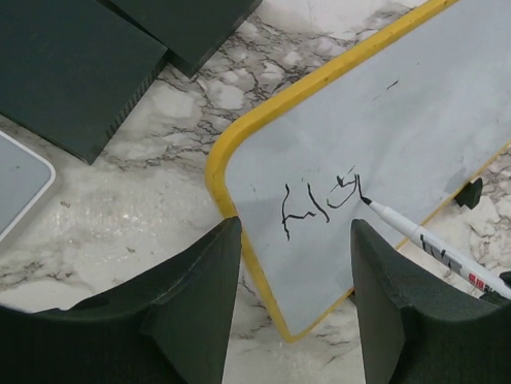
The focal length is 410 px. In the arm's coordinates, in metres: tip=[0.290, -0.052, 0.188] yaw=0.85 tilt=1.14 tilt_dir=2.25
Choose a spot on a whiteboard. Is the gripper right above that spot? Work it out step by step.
Whiteboard: pixel (423, 113)
Going straight down, the gripper lands at: (272, 236)
Gap right in the image: about 0.080 m
Gap up in the image: about 0.068 m
Image right, in the arm's axes = (cos(yaw), sin(yaw)) = (cos(0.85), sin(0.85)) = (0.660, 0.751)
Image up, in the arm's axes = (-sin(yaw), cos(yaw)) = (-0.751, 0.660)
Move = gap right * image right + gap up * image up = 0.080 * (0.660, 0.751) + 0.068 * (-0.751, 0.660) = (0.002, 0.105) m
New position = tip + move = (0.290, -0.052) + (0.002, 0.105) = (0.292, 0.053) m
Distance to move = sqrt(0.002^2 + 0.105^2) = 0.105 m
Lined up (within 0.02 m)? 0.105 >= 0.02, so no
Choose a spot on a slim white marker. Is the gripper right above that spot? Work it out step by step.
Slim white marker: pixel (455, 260)
Going straight down, the gripper lands at: (272, 236)
Gap right in the image: about 0.091 m
Gap up in the image: about -0.010 m
Image right, in the arm's axes = (cos(yaw), sin(yaw)) = (cos(0.85), sin(0.85)) = (0.660, 0.751)
Image up, in the arm's axes = (-sin(yaw), cos(yaw)) = (-0.751, 0.660)
Move = gap right * image right + gap up * image up = 0.091 * (0.660, 0.751) + (-0.010) * (-0.751, 0.660) = (0.068, 0.062) m
New position = tip + move = (0.290, -0.052) + (0.068, 0.062) = (0.358, 0.010) m
Distance to move = sqrt(0.068^2 + 0.062^2) = 0.092 m
Lined up (within 0.02 m)? 0.092 >= 0.02, so no
